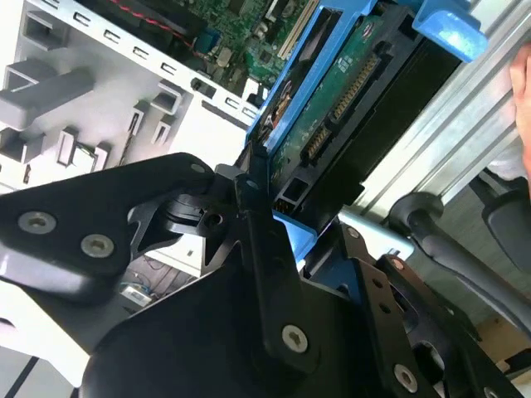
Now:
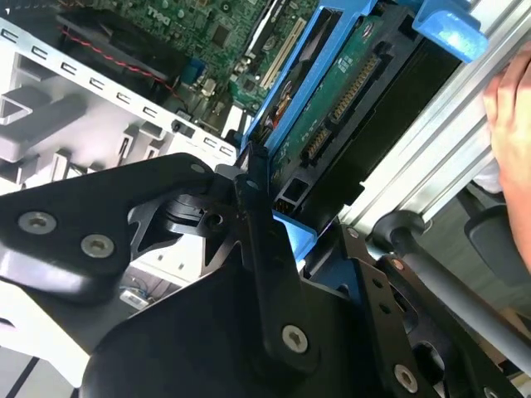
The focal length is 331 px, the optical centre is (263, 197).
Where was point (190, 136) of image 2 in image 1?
[210, 96]
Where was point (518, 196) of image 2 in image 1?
out of view
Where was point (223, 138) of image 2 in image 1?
[245, 100]
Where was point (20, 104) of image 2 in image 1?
[25, 75]
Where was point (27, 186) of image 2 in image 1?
[31, 169]
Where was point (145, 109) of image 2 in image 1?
[163, 65]
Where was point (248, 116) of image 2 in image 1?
[264, 89]
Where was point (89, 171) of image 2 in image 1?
[97, 150]
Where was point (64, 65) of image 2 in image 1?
[76, 15]
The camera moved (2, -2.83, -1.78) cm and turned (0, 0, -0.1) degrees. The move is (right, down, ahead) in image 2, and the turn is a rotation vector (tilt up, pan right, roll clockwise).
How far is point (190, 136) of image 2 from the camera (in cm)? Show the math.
Same point in image 1: (210, 96)
Lens distortion: small
Corrected for the turn = (210, 96) rotated by (0, 0, 0.1) degrees = (210, 96)
Disparity in y = 96 - 136 = -40 px
Pixels from centre = 96 - 197 = -101 px
Depth = (focal length * move down - pixels from centre * move ahead) / disparity = (331 * (-2.83) - (-101) * (-1.78)) / (-40) = (-936.73 - 179.78) / (-40) = -1116.51 / (-40) = 27.9 cm
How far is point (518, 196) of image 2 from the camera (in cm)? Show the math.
Same point in image 1: out of view, so can't triangulate
Depth ≈ 46.2 cm
